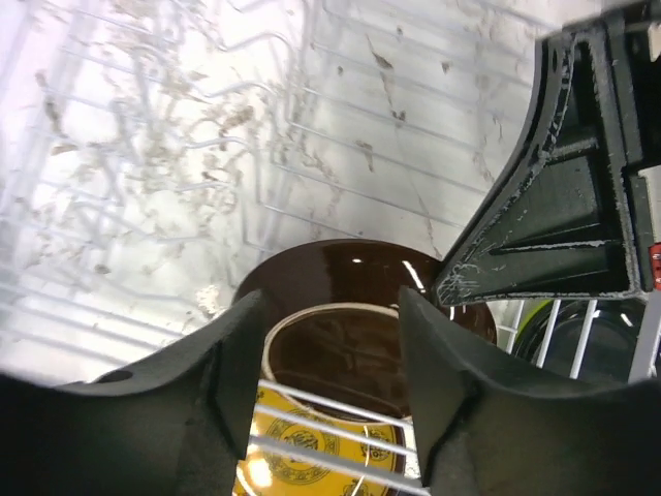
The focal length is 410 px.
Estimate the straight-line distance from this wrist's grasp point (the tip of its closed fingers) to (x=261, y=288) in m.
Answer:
0.074

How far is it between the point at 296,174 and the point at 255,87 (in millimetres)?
73

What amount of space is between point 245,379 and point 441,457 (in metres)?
0.056

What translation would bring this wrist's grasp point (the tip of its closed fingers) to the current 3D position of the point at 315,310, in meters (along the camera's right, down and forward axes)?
(-0.009, 0.012, 0.056)

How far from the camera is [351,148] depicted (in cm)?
31.0

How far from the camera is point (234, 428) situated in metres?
0.105

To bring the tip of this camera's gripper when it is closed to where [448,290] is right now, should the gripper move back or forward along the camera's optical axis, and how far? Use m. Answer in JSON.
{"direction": "forward", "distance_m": 0.044}

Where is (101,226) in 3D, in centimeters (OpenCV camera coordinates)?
(-16.9, -1.6, 29.0)

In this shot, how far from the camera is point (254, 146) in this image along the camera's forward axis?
0.303 m

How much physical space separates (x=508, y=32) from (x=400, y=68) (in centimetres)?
9.7

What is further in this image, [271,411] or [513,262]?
[271,411]

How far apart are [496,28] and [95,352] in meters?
0.396

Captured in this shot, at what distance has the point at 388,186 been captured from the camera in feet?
1.022

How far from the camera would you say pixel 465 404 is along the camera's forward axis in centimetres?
7.3

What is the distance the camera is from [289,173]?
12.00 inches

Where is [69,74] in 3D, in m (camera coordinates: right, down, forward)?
(-0.195, -0.127, 0.292)

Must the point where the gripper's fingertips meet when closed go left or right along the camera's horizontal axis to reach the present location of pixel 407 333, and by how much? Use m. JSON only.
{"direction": "right", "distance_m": 0.025}

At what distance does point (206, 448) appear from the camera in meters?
0.082

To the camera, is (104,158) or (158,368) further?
(104,158)

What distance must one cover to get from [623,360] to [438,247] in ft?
0.538

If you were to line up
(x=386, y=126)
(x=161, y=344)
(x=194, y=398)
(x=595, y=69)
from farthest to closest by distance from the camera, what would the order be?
(x=386, y=126) > (x=161, y=344) > (x=595, y=69) > (x=194, y=398)

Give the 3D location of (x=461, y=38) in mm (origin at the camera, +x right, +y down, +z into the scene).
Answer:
(100, -169, 322)

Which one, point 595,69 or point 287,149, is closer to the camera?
point 595,69

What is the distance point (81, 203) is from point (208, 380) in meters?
0.266

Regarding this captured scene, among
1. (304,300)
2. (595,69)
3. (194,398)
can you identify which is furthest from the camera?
(304,300)

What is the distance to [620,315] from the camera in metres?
0.300

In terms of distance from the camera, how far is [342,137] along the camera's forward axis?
0.310 metres
